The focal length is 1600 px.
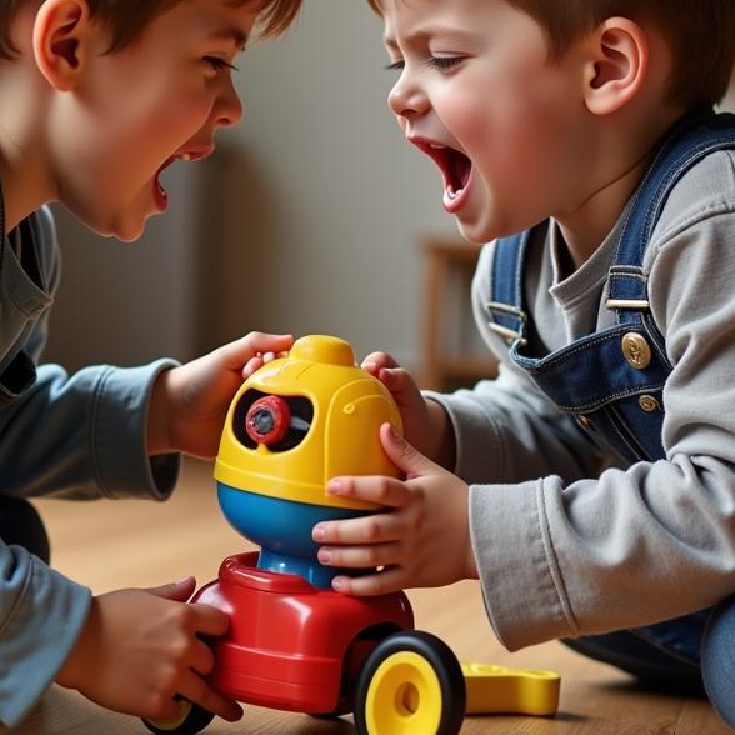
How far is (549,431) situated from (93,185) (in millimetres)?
463

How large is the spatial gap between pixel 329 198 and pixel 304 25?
1.50 feet

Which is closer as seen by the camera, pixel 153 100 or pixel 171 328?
pixel 153 100

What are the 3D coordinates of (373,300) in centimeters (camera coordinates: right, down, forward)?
(1, -17, 417)

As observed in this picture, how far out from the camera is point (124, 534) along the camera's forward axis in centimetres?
199

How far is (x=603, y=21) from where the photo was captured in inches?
46.3

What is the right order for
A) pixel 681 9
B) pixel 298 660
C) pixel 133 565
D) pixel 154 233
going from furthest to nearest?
pixel 154 233 → pixel 133 565 → pixel 681 9 → pixel 298 660

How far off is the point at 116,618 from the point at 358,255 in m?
3.20

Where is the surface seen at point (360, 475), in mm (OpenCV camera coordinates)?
(-4, 68, 1022)

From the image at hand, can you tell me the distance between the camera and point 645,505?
1.03m

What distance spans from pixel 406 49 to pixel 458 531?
40cm

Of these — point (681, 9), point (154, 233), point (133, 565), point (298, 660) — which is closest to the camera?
point (298, 660)

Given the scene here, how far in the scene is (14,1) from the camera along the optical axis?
112 centimetres

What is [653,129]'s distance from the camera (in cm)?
121

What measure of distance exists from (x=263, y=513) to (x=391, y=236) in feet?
10.4

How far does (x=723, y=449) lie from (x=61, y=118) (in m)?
0.51

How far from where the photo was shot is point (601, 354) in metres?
1.18

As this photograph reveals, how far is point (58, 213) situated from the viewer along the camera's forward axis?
156 inches

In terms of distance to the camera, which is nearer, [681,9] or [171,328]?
[681,9]

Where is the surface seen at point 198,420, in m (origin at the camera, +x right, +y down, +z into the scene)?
(-0.14, 0.04, 1.30)

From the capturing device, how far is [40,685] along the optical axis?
968 millimetres

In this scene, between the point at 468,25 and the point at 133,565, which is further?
the point at 133,565

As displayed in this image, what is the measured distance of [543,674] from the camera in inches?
47.2
